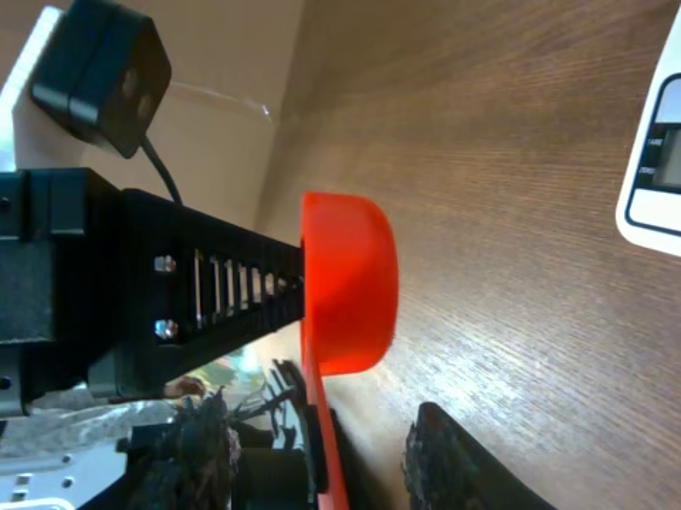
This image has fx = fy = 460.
**Question:** How far does the spot at (386,193) lie from the point of view of this shot? Use a full sentence.
**Answer:** Along the camera's viewing axis, the spot at (386,193) is 40.8 centimeters out.

**Question:** Are the camera and the spot at (389,31) separated by more than 70 centimeters? Reply YES or NO.
**Answer:** NO.

**Question:** What distance is there between the spot at (114,271) and the spot at (521,422)? Use a full sentence.
**Answer:** A straight line from the spot at (114,271) to the spot at (521,422) would be 20.3 centimeters long.

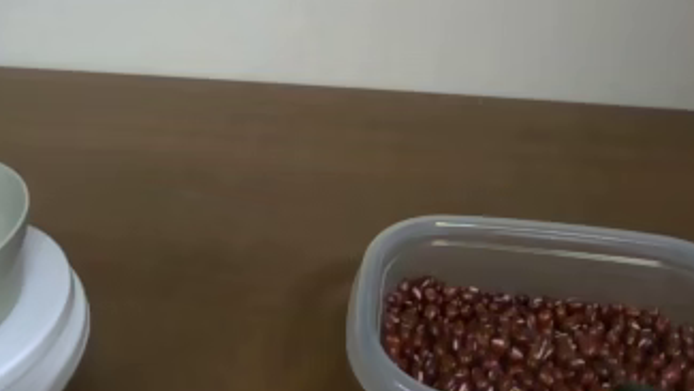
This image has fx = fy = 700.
**Question:** How far does the spot at (90,152) lie from the point of view of this shot? Use a full sentence.
**Answer:** Along the camera's viewing axis, the spot at (90,152) is 50.5 centimeters out.

**Question:** Are the camera and the spot at (586,58) separated by more than 30 centimeters? Reply YES or NO.
**Answer:** YES.

**Question:** What distance is there between the spot at (90,152) and the spot at (188,340)? Use a full sentence.
**Answer:** A straight line from the spot at (90,152) to the spot at (188,340) would be 22.0 centimeters long.

